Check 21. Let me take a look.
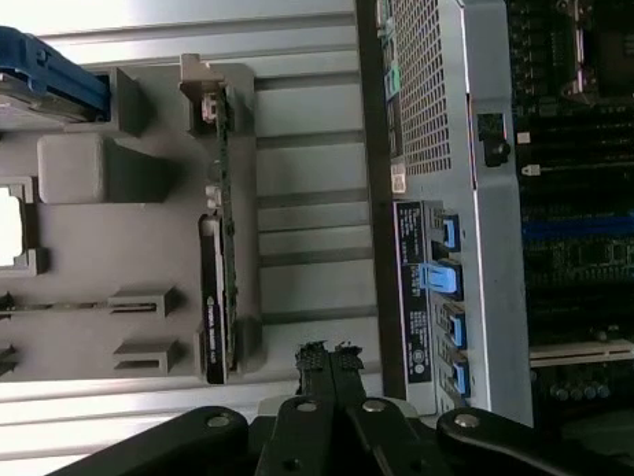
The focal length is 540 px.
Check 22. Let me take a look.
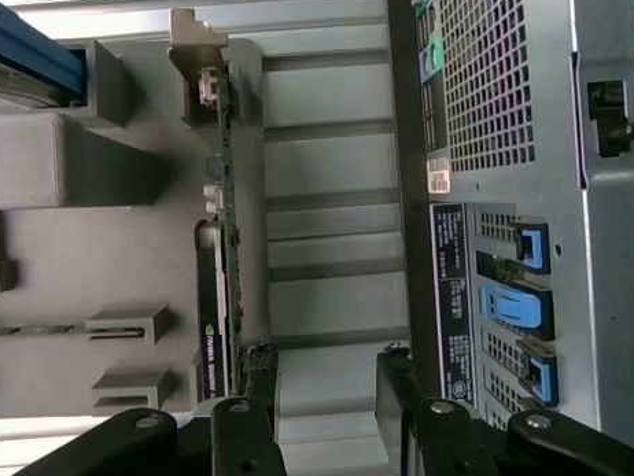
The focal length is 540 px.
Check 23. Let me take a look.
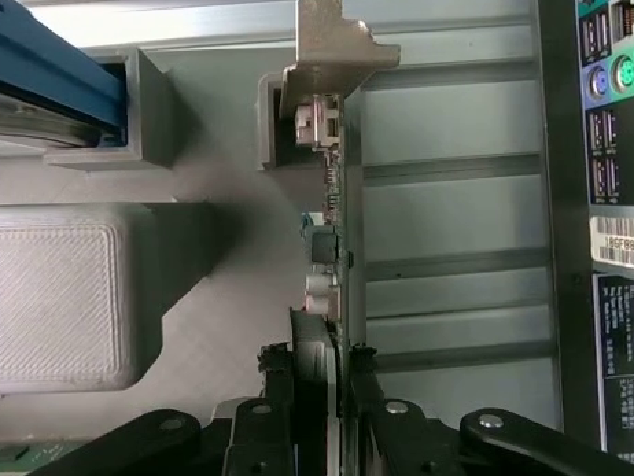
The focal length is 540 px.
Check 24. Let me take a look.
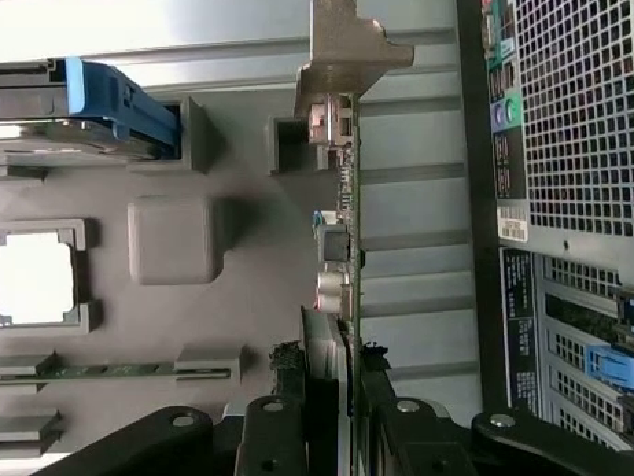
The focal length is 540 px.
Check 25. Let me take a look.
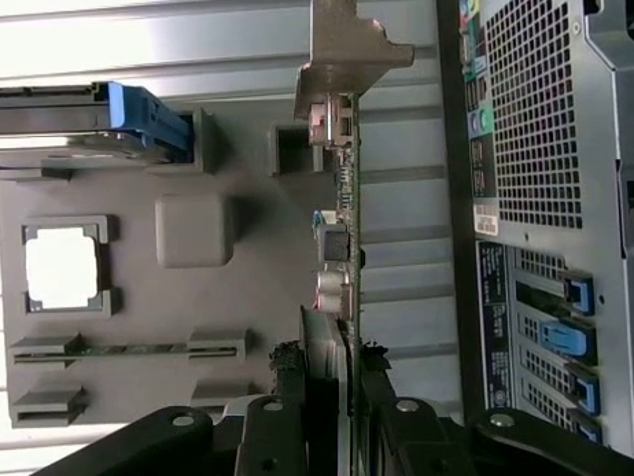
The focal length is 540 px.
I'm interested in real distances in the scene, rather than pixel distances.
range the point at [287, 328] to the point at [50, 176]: 7 inches
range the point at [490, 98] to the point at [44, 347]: 12 inches
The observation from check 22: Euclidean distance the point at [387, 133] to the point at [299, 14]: 3 inches
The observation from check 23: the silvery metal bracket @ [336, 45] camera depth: 4 inches
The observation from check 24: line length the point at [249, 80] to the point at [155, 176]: 3 inches
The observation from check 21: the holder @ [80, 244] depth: 14 inches
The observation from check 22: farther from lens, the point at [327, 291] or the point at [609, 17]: the point at [327, 291]
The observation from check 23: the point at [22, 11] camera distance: 4 inches
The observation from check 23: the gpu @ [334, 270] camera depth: 6 inches
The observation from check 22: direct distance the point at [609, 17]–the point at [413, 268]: 7 inches
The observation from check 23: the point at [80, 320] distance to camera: 3 inches
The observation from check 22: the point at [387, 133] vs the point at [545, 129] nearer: the point at [545, 129]
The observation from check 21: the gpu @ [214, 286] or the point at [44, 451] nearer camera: the gpu @ [214, 286]
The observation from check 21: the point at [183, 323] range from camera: 14 inches
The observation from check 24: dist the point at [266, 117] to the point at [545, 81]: 6 inches
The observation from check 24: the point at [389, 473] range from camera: 4 inches
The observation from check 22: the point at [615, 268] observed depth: 6 inches
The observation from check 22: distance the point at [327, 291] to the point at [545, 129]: 7 inches
